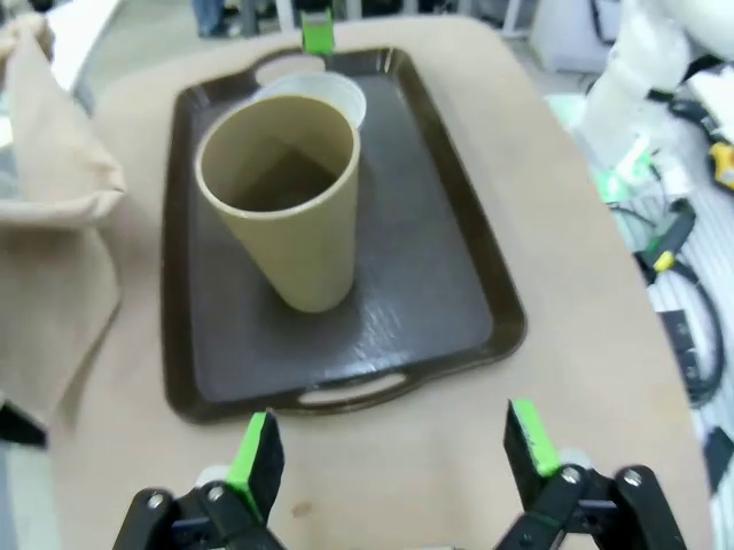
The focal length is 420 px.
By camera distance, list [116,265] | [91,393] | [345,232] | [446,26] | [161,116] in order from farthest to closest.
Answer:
[446,26] > [161,116] > [116,265] > [91,393] > [345,232]

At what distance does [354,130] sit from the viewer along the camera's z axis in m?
0.210

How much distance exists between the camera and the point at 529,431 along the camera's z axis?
0.356 feet

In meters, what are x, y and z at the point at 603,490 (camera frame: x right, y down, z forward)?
(0.060, 0.053, 0.084)

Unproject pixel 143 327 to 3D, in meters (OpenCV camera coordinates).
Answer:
(-0.200, 0.041, 0.336)

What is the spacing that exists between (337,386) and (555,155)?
34.0 cm

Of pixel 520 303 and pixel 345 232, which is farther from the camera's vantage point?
pixel 520 303

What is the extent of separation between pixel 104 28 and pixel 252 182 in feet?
2.642

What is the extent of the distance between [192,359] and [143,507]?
10.19 inches

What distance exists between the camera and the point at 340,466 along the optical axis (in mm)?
290

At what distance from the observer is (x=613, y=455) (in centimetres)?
28.4

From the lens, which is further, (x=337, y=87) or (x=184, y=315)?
(x=337, y=87)

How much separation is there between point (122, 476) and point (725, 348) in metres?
0.759

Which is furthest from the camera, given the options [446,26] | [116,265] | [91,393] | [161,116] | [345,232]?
[446,26]

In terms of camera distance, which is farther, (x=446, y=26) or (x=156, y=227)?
(x=446, y=26)

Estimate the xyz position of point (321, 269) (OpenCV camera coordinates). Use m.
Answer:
(-0.028, -0.007, 0.261)

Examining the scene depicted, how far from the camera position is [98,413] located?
301 millimetres

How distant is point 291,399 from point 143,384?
133mm

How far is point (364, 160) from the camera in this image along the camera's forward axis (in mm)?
409

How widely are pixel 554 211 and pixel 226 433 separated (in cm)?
36.4

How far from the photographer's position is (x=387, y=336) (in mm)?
330

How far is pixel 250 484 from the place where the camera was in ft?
0.327

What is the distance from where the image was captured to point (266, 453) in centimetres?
11.9
